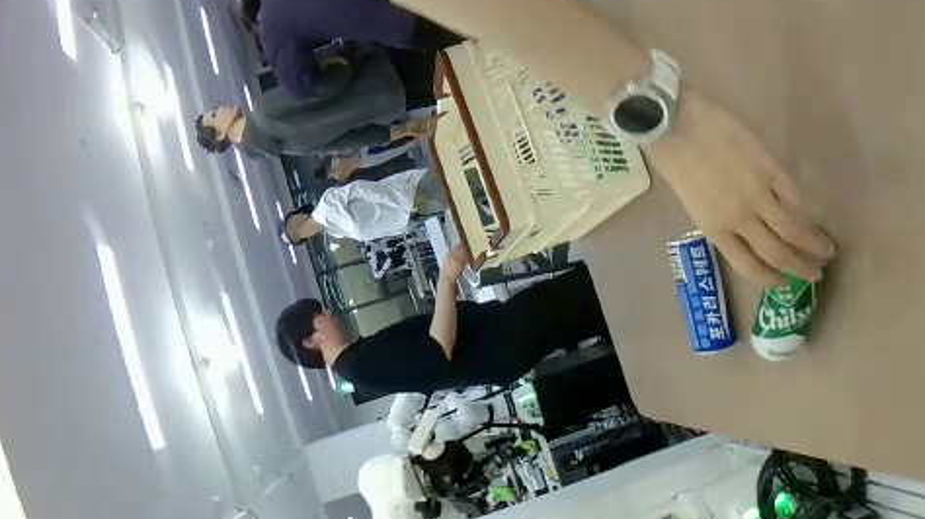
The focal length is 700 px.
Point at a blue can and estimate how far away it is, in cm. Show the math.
Pixel: (693, 262)
Endpoints: (686, 236), (717, 349)
Apparent span = √((717 − 686)² + (349 − 236)²) = 117 px
Actual span ≈ 13.2 cm
Distance = focal length × actual span ÷ apparent span = 700 × 13.2 ÷ 117 = 79.0 cm
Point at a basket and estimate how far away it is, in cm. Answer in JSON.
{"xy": [533, 168], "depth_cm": 84.6}
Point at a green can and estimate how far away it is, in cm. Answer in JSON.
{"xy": [785, 307], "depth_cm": 58.5}
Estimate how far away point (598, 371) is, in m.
4.099
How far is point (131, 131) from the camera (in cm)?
379.6
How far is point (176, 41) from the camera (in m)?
4.983
